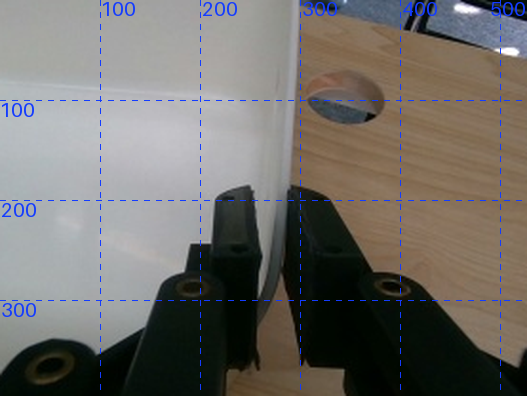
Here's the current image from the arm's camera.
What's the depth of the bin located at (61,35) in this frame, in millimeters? 230mm
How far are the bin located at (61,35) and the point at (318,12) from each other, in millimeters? 188mm
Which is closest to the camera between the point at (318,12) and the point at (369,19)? the point at (318,12)
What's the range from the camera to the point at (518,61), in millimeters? 300mm
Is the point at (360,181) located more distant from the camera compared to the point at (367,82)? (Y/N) N
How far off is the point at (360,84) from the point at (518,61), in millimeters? 112mm
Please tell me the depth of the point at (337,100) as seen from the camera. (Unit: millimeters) 280mm
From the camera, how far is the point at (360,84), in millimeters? 285mm
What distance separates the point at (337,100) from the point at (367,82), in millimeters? 23mm
